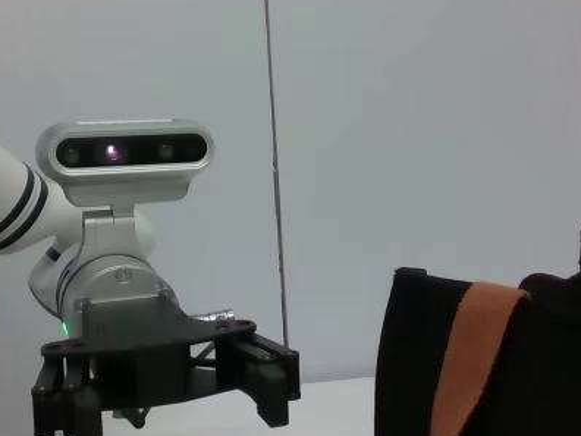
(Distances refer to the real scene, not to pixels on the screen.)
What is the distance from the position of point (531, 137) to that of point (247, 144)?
0.945ft

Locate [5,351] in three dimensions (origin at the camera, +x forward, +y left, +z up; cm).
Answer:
(86.6, 27.5, -12.8)

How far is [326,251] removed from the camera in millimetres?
891

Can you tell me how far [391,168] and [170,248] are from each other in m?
0.233

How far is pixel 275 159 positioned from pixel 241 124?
48 millimetres

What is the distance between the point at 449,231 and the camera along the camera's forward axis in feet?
2.961

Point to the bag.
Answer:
(533, 408)

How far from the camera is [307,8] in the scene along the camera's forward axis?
0.858 metres

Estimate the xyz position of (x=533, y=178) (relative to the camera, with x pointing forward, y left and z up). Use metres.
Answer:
(0.906, -0.246, 0.040)

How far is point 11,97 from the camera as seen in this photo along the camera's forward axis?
0.838 meters

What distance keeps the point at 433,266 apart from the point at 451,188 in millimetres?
81

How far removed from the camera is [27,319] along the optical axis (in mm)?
865

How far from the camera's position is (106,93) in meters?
0.847

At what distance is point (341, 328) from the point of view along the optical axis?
90.2 centimetres

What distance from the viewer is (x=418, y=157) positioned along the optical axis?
890 mm
